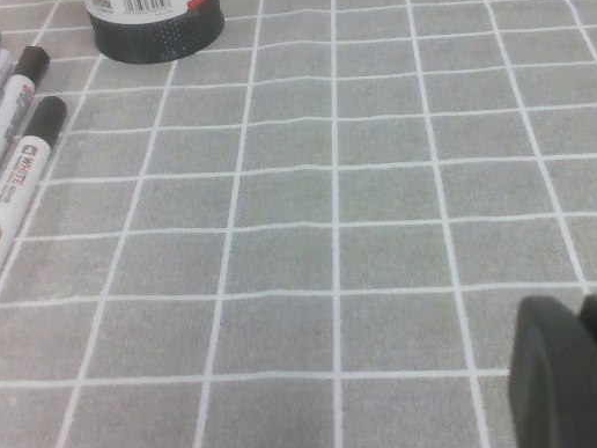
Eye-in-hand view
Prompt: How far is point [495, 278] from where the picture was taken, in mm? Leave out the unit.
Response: 281

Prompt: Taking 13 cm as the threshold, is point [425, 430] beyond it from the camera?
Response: Yes

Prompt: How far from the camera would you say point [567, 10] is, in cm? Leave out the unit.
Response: 42.8

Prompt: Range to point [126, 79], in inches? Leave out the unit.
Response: 16.4

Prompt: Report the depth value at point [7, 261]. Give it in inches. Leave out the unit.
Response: 12.3

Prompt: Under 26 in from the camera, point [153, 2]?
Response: Yes

